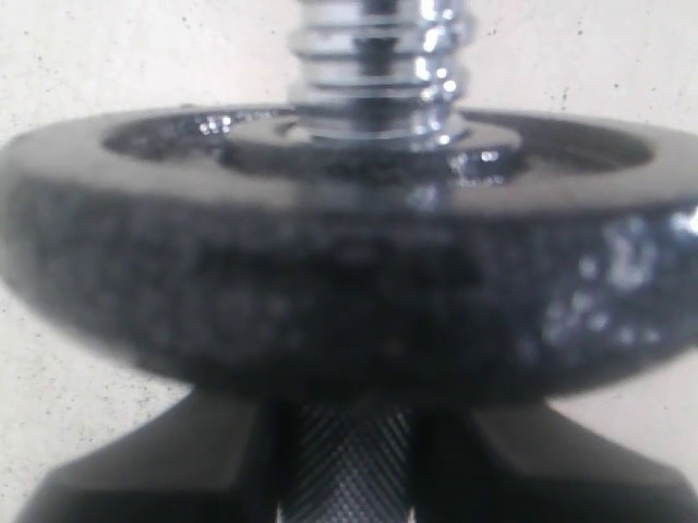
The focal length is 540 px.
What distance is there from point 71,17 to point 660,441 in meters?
0.269

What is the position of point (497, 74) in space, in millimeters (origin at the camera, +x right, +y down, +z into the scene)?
(56, -60, 201)

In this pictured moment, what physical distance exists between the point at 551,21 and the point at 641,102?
4.6cm

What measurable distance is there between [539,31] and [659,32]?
0.154 feet

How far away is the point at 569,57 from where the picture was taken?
203 mm

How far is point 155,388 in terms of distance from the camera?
0.192m

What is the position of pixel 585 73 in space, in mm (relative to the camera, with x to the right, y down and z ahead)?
(89, -61, 203)

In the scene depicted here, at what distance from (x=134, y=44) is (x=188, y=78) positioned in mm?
22

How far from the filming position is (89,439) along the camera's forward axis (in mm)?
192

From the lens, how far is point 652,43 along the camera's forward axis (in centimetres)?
20.5

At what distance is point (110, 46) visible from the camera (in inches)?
7.57

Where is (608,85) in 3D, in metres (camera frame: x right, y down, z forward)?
(0.098, -0.057, 0.204)

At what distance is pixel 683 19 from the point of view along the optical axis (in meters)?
0.206

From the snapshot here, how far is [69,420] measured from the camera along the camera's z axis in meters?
0.191

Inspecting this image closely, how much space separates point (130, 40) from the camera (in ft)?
0.632

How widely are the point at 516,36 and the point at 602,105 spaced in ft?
0.136

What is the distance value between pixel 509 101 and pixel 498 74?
1.1cm

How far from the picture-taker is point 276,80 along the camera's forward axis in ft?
0.636
